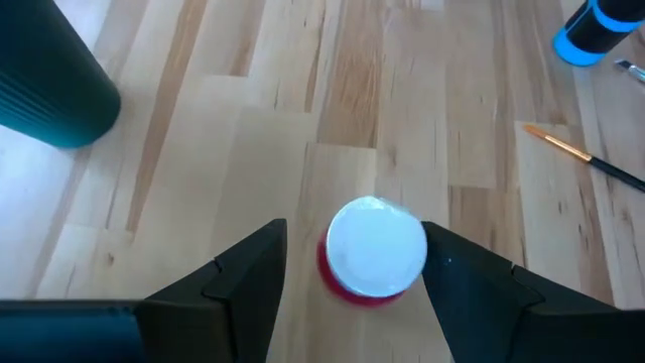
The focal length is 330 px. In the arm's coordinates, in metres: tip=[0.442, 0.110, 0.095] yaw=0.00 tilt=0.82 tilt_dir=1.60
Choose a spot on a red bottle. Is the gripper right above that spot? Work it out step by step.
Red bottle: at (372, 251)
Where the gripper would land: (354, 241)
Error right in the picture ~ 0.003 m
Error up in the picture ~ -0.009 m
Picture right, in the arm's axes = (cos(yaw), sin(yaw)) = (cos(0.00), sin(0.00)) = (1.000, 0.000)
Picture up, in the arm's axes = (-sin(yaw), cos(yaw)) = (0.000, 1.000)
Move = error right * picture right + error up * picture up = 0.003 * (1.000, 0.000) + (-0.009) * (0.000, 1.000) = (0.003, -0.009) m
Goal = tip + move = (0.442, 0.110) + (0.003, -0.009) = (0.445, 0.101) m
Length of the move = sqrt(0.003**2 + (-0.009)**2) = 0.009 m
Lined up (within 0.02 m)? 0.009 < 0.02, so yes
